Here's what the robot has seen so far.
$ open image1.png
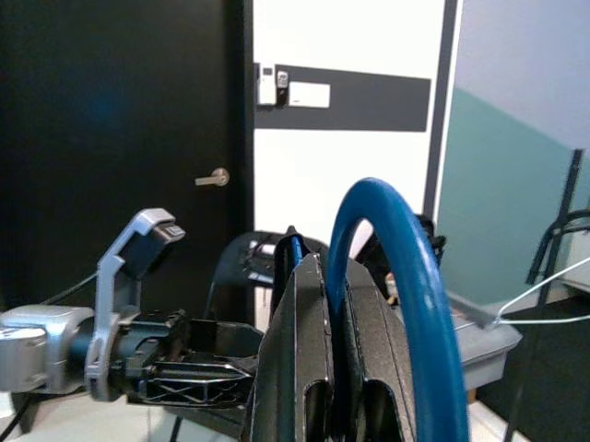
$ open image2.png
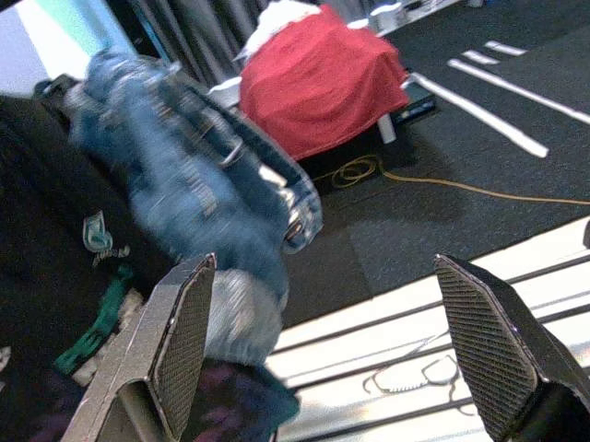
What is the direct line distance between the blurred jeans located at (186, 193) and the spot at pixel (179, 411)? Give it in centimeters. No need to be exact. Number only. 17
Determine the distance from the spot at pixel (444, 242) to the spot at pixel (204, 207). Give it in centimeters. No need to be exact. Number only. 97
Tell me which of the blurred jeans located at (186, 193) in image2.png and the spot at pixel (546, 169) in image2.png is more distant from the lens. spot at pixel (546, 169) in image2.png
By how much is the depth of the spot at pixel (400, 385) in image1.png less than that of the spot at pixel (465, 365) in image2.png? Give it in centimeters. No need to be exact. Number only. 3
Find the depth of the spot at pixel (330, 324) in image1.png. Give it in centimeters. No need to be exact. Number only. 8
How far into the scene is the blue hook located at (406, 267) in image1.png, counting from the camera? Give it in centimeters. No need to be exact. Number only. 6
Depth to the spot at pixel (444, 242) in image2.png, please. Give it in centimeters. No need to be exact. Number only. 106
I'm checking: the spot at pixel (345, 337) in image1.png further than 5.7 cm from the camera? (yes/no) yes
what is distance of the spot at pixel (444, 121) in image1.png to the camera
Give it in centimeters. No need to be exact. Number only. 143
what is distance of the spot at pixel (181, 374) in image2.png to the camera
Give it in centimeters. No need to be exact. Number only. 8
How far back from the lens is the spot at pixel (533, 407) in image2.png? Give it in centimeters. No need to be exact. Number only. 7
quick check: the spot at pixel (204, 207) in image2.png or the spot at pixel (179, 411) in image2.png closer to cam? spot at pixel (179, 411) in image2.png
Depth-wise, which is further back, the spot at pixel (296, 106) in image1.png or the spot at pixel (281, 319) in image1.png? spot at pixel (296, 106) in image1.png
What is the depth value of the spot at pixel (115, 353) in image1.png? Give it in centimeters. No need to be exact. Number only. 25
